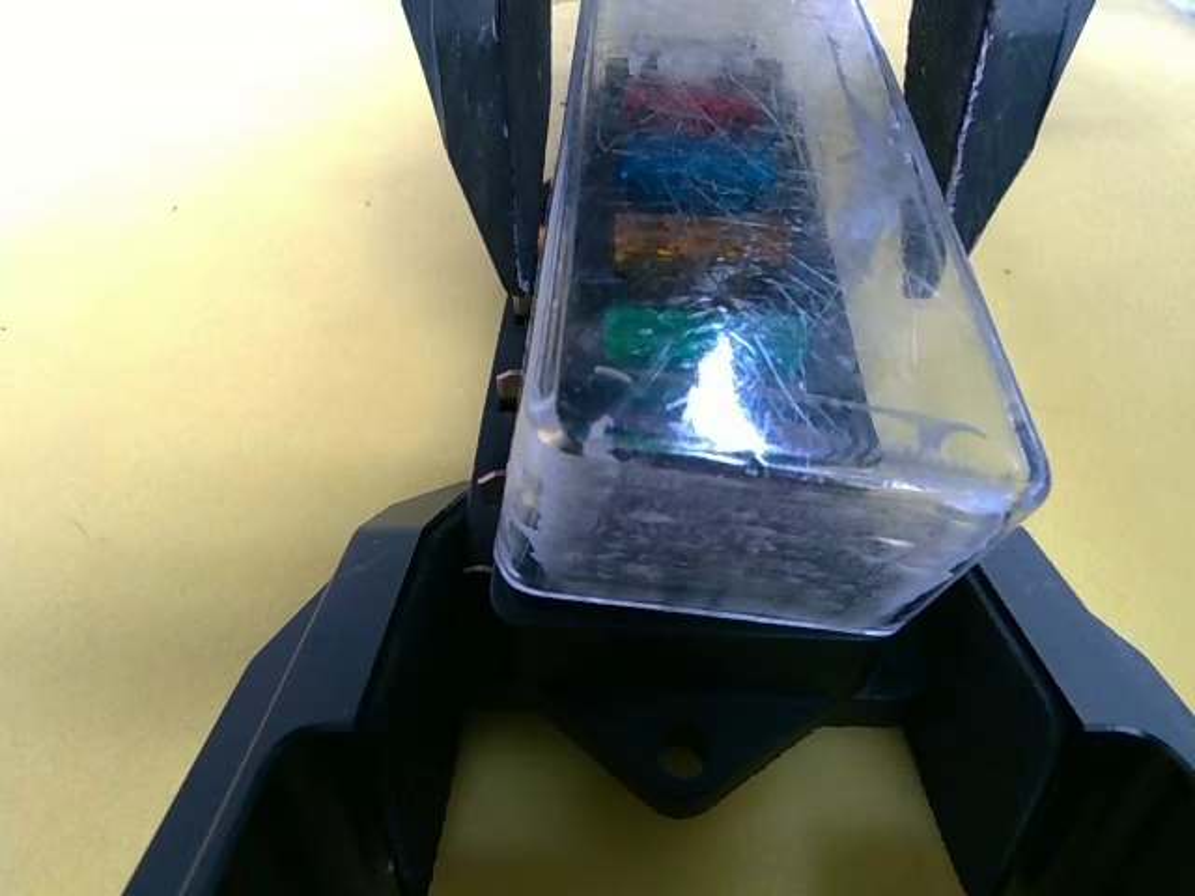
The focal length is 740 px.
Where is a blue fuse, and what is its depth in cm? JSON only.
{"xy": [691, 176], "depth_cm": 7.6}
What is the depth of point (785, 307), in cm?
6.4
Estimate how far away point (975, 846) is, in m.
0.07
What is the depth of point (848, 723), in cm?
8.3
